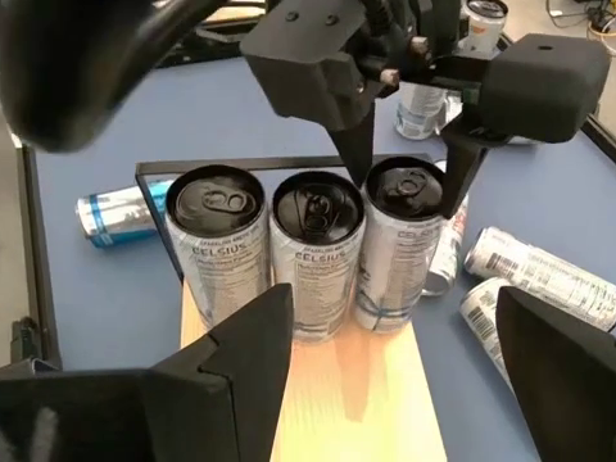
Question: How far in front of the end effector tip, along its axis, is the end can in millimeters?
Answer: 140mm.

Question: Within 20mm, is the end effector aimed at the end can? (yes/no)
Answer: No.

